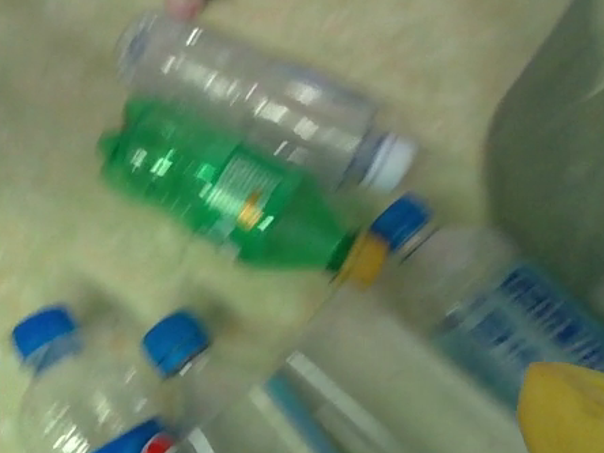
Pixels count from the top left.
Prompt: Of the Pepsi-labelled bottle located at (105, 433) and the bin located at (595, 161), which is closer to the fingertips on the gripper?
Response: the Pepsi-labelled bottle

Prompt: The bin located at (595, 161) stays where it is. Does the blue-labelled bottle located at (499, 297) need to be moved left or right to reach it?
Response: right

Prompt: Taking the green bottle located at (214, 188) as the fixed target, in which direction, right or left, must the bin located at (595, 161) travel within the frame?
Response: left

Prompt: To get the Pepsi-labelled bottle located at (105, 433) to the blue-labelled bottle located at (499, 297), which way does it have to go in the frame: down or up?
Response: up

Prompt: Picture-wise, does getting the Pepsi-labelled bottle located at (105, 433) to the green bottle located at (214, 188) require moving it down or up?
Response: up

